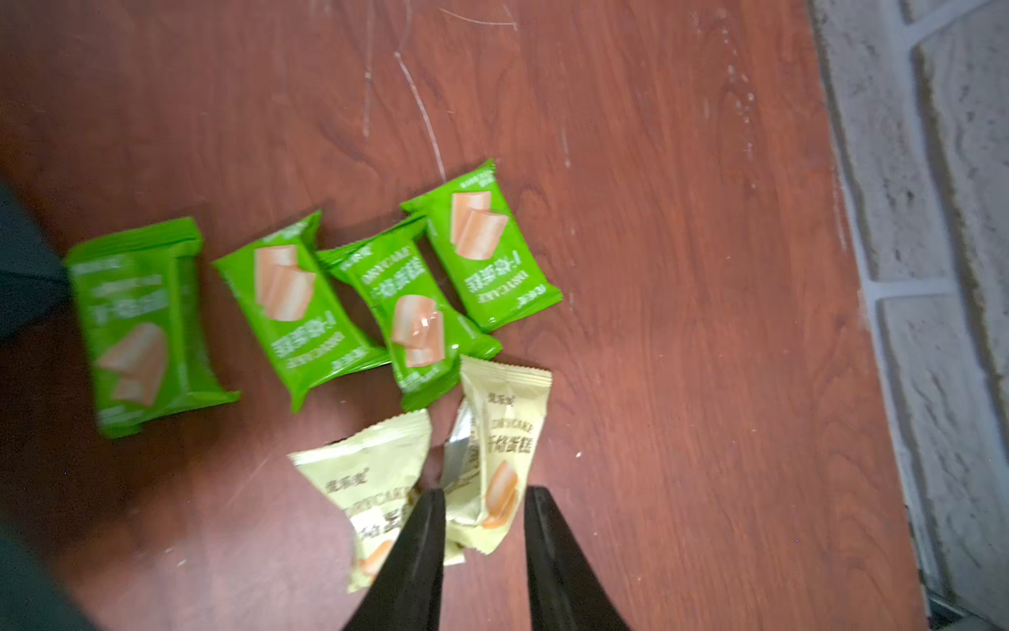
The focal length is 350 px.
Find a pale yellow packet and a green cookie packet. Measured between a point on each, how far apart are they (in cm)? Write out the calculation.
Pale yellow packet: at (506, 390), depth ≈ 16.2 cm
Green cookie packet: at (134, 268), depth ≈ 14.7 cm
Offset in the image plane ≈ 16.3 cm
Depth offset = 16.2 - 14.7 = 1.5 cm
Total distance = √(offset in the image plane² + depth offset²) = √(16.3² + 1.5²) = 16.4 cm
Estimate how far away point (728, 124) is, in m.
0.209
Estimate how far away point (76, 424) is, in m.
0.154
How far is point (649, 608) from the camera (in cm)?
19.0
